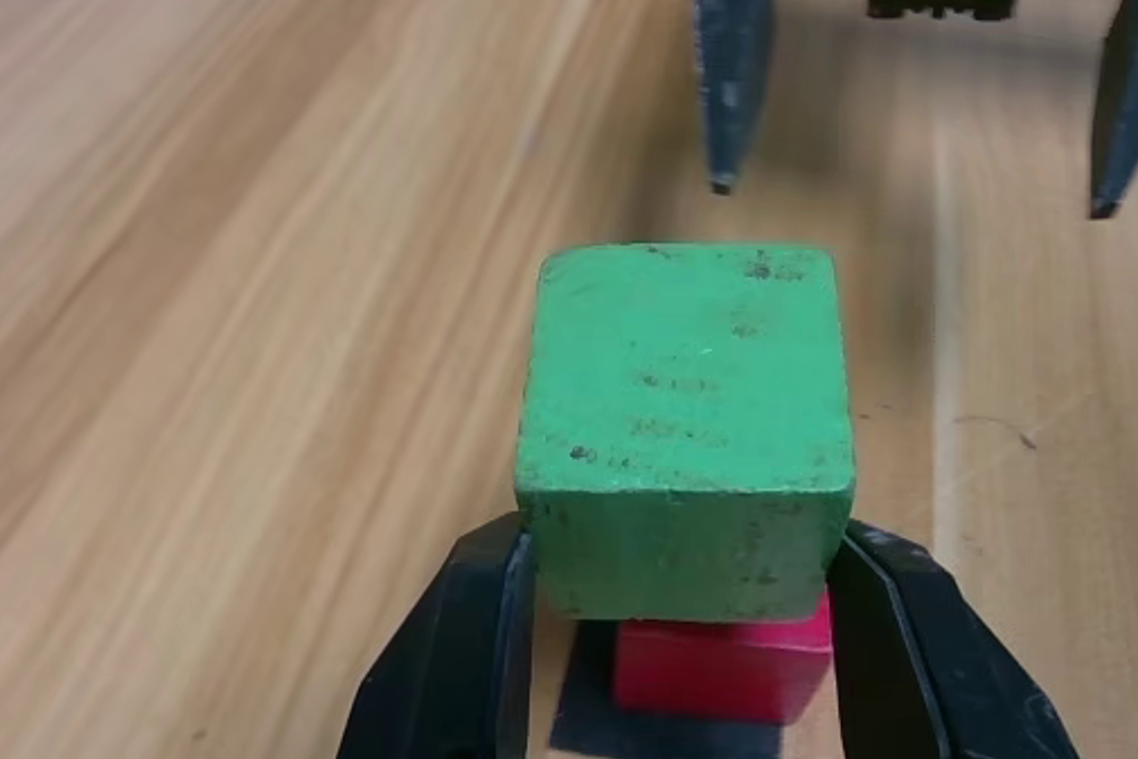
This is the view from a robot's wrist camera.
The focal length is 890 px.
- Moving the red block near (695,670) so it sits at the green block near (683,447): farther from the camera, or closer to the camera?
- Closer
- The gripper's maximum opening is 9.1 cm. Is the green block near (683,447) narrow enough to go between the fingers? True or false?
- True
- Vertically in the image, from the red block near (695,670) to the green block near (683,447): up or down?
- Up
